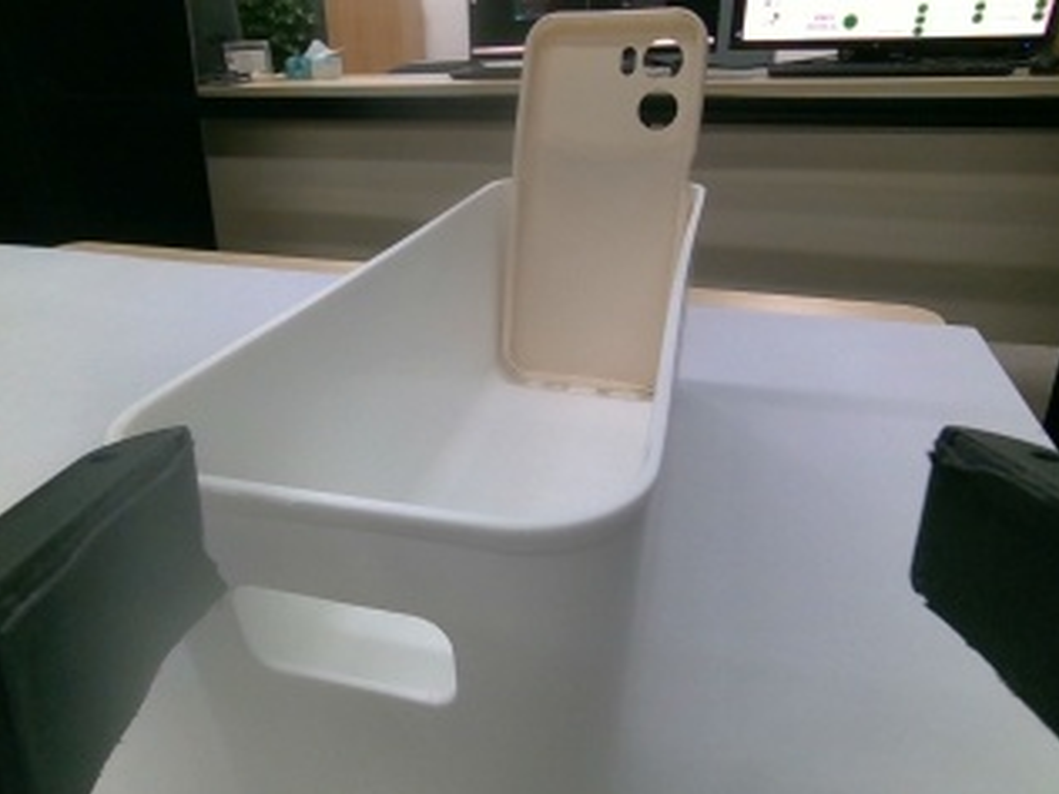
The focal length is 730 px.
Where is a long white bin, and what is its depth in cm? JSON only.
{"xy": [427, 487], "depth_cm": 27.9}
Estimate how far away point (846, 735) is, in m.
0.186
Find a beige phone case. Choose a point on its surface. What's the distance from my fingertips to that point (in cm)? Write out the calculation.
Where the fingertips would meet: at (548, 443), depth ≈ 11.2 cm
Beige phone case: at (598, 159), depth ≈ 33.4 cm
Ahead = object depth - fingertip depth = 33.4 - 11.2 = 22.2 cm
Right of the fingertips ≈ 4.0 cm
Down from the fingertips ≈ -11.7 cm
Straight-line distance = sqrt(ahead^2 + right^2 + down^2) = sqrt(22.2^2 + 4.0^2 + (-11.7)^2) = 25.4 cm
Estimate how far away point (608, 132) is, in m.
0.331
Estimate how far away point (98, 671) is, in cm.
6.9
